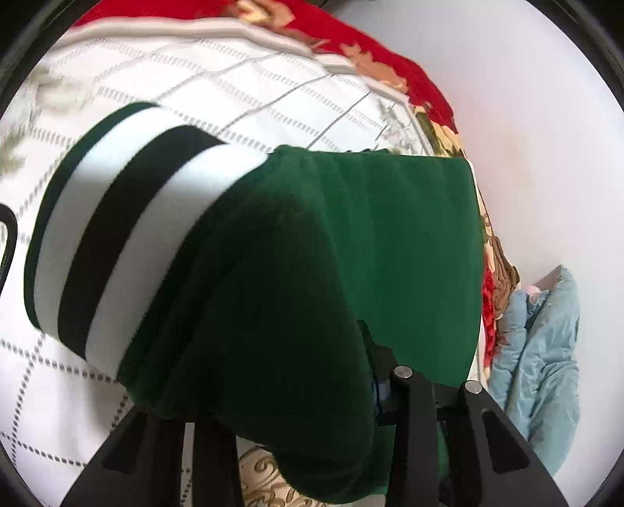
Query: So how far away from us is pixel (490, 295) in this picture? Roughly is fine.
Result: Approx. 546mm
Query: Which is farther out, pixel (172, 86) or pixel (385, 95)?
Result: Pixel (385, 95)
Query: Can you see whether pixel (207, 112) or pixel (492, 267) is farther from the camera?
Result: Pixel (492, 267)
